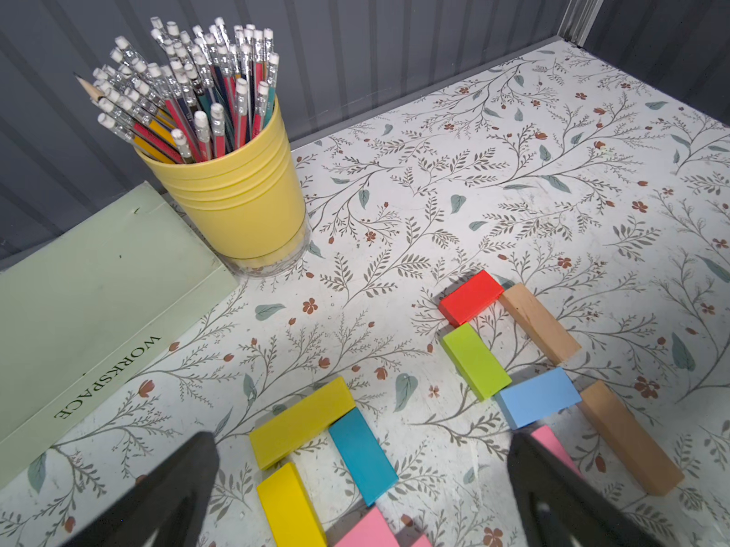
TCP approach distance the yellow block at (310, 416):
0.12 metres
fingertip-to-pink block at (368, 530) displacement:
right by 0.01 metres / down by 0.17 metres / forward by 0.06 metres
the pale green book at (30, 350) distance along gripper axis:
0.16 metres
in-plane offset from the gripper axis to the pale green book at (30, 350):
left by 0.30 metres / down by 0.10 metres
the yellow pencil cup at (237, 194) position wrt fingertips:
left by 0.10 metres / up by 0.03 metres / forward by 0.18 metres
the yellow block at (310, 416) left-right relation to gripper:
left
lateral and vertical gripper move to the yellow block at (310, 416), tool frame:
left by 0.04 metres / down by 0.13 metres
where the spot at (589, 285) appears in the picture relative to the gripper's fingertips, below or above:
above
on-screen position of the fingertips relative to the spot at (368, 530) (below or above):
above
